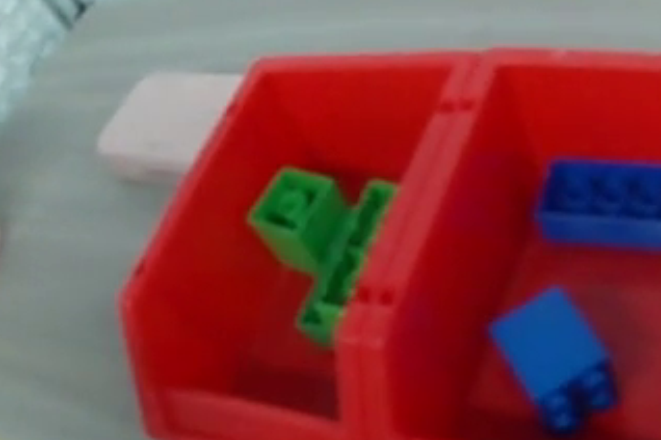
Please, the length of the blue lego @ 549,345, in meters?
Answer:
Approximately 0.046 m
